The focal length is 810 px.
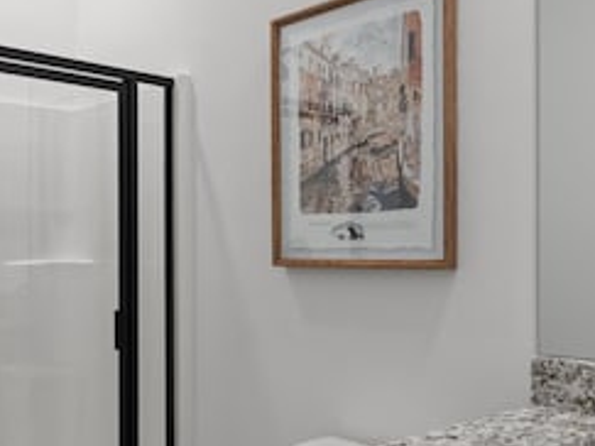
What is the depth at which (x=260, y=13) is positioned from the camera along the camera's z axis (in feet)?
7.41

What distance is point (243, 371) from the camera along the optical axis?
231cm

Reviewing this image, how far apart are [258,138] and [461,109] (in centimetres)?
69

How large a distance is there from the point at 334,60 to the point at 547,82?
58cm

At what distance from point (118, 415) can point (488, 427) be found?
1.34 m

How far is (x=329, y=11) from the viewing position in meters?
2.02

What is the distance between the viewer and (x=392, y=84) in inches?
73.8

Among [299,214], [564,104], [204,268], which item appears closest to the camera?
[564,104]

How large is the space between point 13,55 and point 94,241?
1.87 ft

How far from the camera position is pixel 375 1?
191 centimetres

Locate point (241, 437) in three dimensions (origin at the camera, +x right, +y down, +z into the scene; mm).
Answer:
(-164, 622, 2320)

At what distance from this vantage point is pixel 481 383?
5.56ft

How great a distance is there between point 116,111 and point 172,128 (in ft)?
0.65

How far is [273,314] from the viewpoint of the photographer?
2.21 metres

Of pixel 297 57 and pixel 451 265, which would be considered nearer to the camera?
pixel 451 265

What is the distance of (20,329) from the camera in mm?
2292

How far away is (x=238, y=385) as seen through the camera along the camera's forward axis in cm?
233

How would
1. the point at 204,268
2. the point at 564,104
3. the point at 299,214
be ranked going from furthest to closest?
the point at 204,268 > the point at 299,214 > the point at 564,104

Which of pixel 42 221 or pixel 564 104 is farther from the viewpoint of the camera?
pixel 42 221

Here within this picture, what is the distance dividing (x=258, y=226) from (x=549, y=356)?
95cm

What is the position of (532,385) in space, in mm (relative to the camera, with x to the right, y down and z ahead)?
(464, 323, 1595)

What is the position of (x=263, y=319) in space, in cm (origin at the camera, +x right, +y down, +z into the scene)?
(-10, 27, 225)
